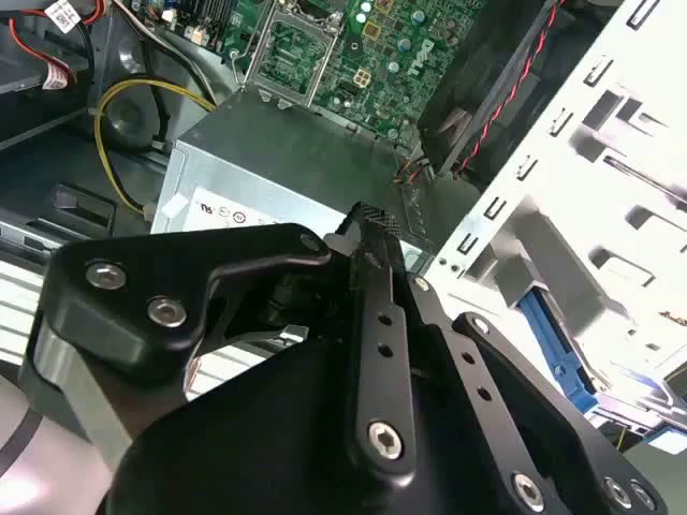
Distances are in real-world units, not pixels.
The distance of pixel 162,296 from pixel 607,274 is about 43 cm.
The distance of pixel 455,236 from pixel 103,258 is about 16 cm.
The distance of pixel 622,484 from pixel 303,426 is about 6 cm.
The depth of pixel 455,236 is 21 cm.
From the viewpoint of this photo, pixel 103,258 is 8 cm away.
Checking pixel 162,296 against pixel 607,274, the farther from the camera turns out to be pixel 607,274.
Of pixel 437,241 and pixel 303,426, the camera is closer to pixel 303,426.
